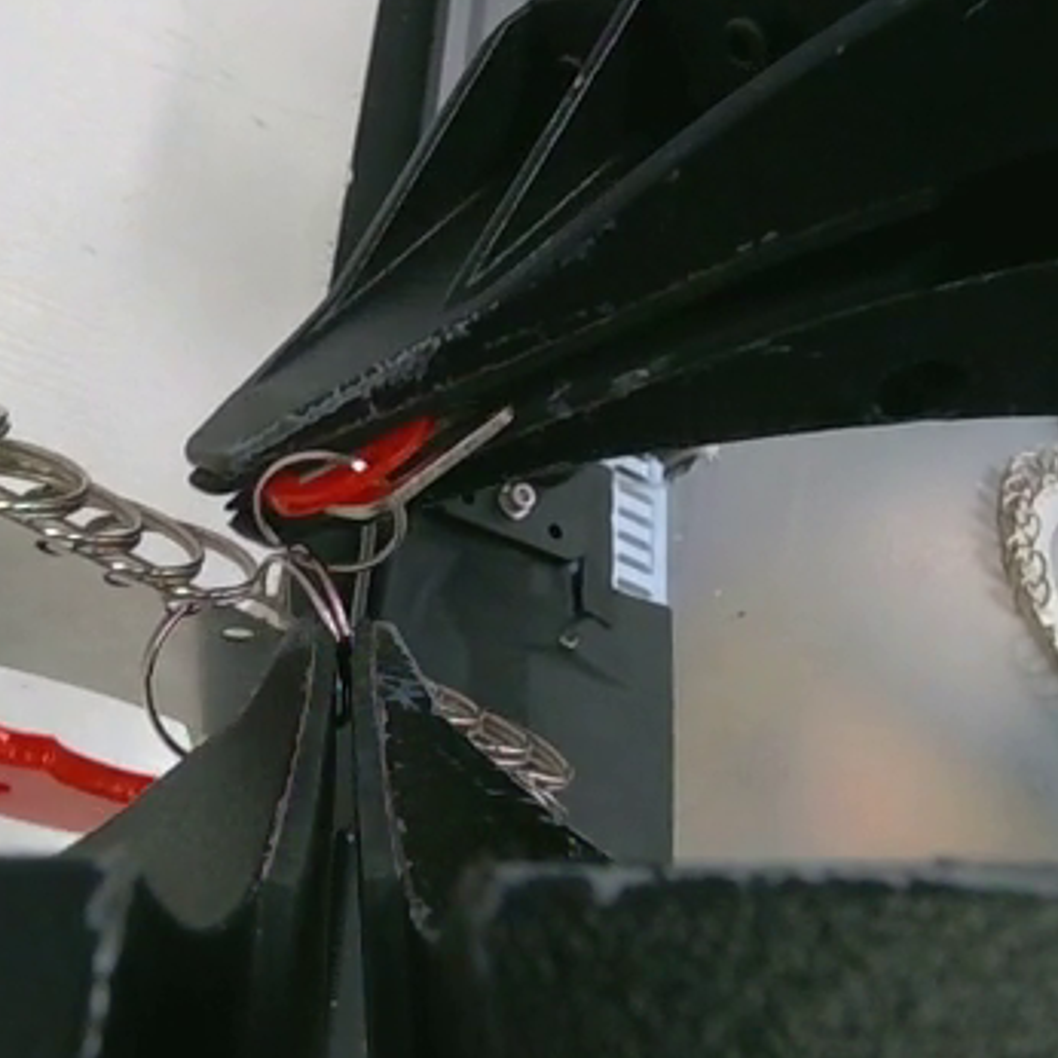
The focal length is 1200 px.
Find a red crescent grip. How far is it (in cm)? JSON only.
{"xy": [304, 490], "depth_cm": 14.2}
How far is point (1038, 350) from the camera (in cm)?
12.1
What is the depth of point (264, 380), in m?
0.150
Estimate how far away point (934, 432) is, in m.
0.622
